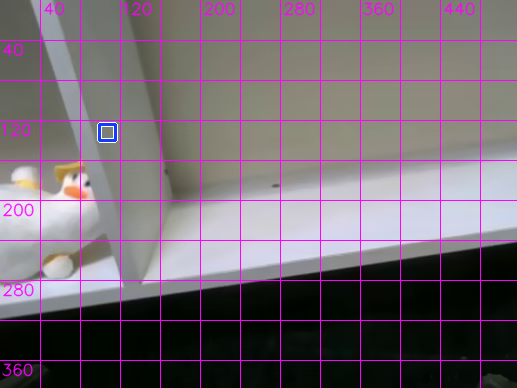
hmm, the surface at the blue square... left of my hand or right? left
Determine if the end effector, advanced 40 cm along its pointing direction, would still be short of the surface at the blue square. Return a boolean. false
